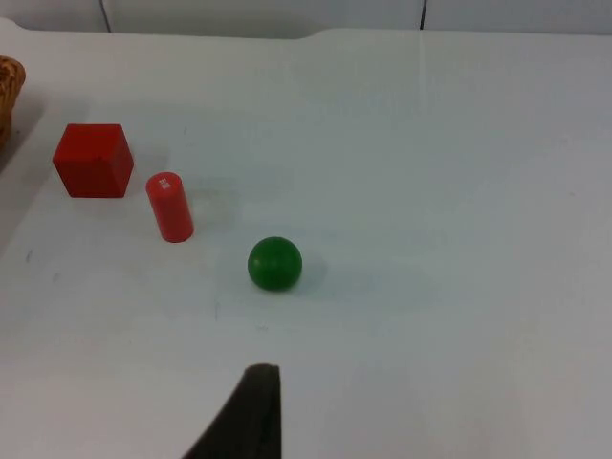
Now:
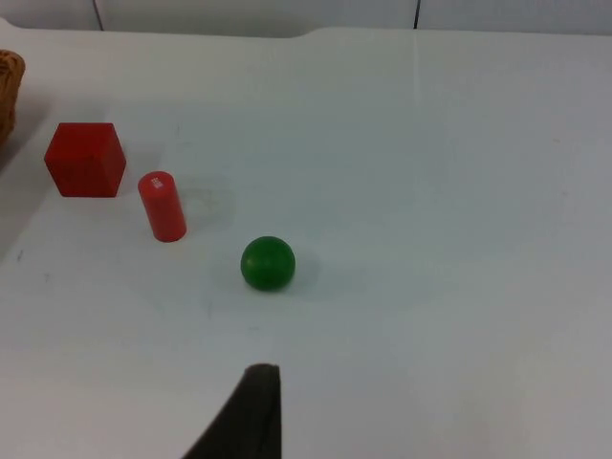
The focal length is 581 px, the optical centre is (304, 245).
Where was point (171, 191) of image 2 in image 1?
[178, 192]
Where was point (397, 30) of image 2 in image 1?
[401, 31]
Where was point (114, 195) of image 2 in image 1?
[122, 196]
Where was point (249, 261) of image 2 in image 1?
[256, 261]
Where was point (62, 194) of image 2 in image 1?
[70, 194]
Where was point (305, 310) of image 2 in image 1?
[312, 310]
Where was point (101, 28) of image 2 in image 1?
[109, 29]
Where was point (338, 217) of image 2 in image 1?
[344, 218]
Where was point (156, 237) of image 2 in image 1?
[163, 237]
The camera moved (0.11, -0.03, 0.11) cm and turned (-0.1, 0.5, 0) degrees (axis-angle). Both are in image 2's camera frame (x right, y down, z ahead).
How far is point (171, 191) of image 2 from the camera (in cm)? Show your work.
In image 1: (178, 192)
Lens distortion: small
With the camera's turn undone = (178, 192) rotated by (0.1, -0.5, 0) degrees = (173, 191)
Shift in x = 173 - 171 = 2 px, too small to triangulate
Depth by eye ≈ 47.3 cm
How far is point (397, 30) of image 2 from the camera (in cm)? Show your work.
In image 1: (401, 31)
Lens distortion: small
With the camera's turn undone = (401, 31) rotated by (0.1, -0.5, 0) degrees = (396, 30)
Shift in x = 396 - 397 = -1 px, too small to triangulate
Depth by eye ≈ 73.5 cm
